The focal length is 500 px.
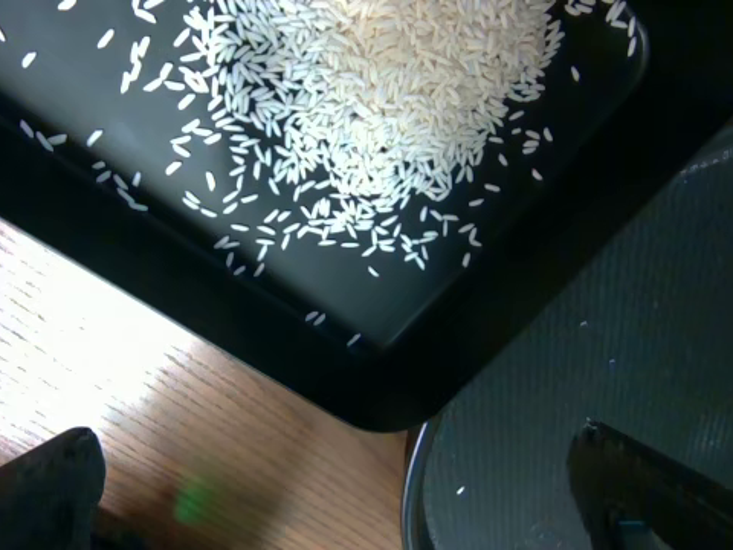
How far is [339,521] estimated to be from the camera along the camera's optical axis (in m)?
0.262

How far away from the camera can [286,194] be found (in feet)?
0.598

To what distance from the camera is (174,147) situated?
16.8 cm

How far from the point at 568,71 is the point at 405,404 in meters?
0.141

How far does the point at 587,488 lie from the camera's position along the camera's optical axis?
0.304ft

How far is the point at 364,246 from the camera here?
197 millimetres

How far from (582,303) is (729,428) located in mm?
140

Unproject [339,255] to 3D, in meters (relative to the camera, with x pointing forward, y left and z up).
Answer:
(0.197, 0.011, 0.008)

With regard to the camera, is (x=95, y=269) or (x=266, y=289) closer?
(x=95, y=269)

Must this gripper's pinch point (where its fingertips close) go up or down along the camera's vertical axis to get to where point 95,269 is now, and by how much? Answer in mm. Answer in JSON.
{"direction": "up", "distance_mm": 36}

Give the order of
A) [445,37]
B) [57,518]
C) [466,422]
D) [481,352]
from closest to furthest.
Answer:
[57,518]
[445,37]
[481,352]
[466,422]

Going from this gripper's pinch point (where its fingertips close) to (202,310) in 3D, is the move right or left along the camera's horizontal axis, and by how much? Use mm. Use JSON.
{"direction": "left", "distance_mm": 50}

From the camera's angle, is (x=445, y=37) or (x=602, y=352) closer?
(x=445, y=37)

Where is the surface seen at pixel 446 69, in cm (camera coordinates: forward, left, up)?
(17.6, -2.8, 7.2)

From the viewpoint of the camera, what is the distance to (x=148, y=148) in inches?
6.53

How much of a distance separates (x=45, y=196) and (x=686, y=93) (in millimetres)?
219

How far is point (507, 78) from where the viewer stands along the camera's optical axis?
0.182 meters

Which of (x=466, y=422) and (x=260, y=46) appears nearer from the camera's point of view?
(x=260, y=46)

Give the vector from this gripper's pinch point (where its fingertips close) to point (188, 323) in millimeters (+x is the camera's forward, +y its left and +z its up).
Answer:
(65, 52, 18)

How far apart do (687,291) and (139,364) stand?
251 mm

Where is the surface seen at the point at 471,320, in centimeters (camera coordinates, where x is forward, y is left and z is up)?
(20.3, -4.2, -1.8)

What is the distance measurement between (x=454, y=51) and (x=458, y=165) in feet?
0.133

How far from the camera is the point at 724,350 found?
0.858 feet

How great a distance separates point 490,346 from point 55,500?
150 mm

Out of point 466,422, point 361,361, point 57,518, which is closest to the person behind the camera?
point 57,518

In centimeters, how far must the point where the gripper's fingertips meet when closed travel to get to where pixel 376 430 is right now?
9.7

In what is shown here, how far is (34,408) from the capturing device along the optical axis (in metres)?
0.199
